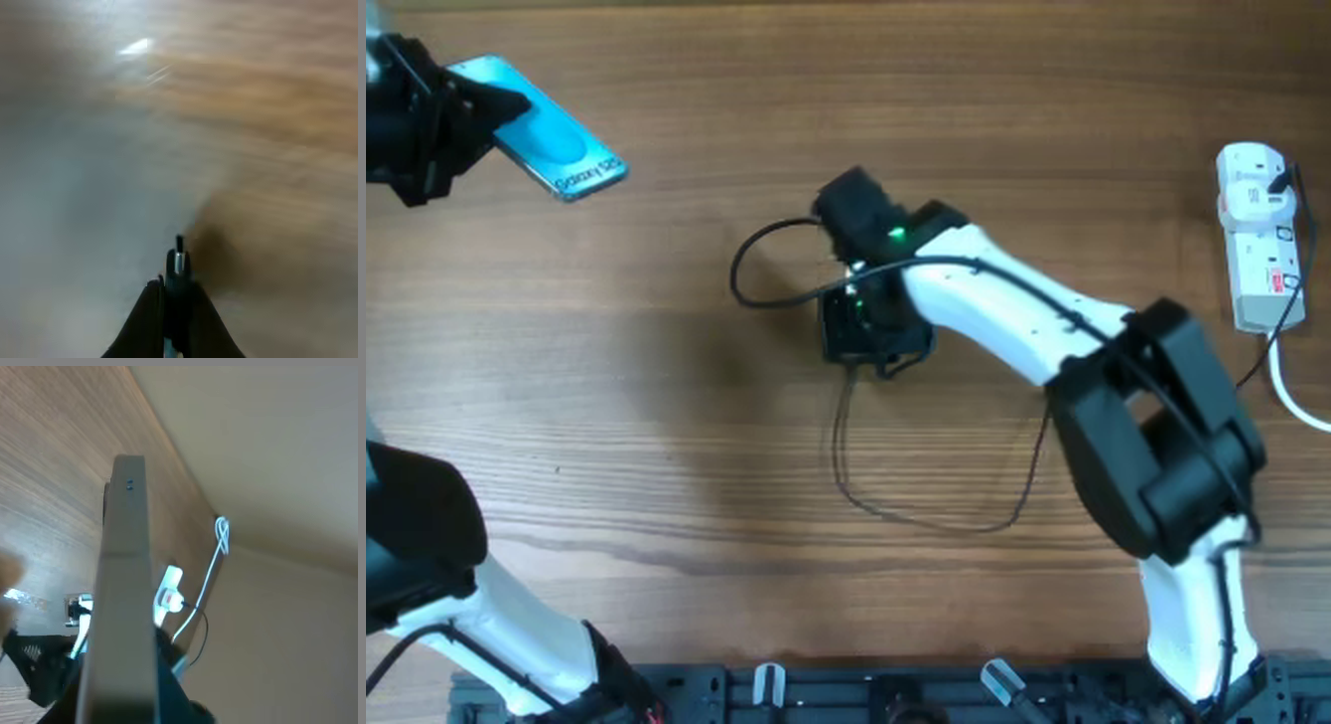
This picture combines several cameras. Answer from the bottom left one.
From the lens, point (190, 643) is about 1.137 meters away.
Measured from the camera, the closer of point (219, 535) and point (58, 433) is point (58, 433).
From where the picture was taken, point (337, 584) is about 1.073 meters away.
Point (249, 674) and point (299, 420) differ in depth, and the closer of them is point (299, 420).
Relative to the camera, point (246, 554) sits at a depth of 1.184 meters.
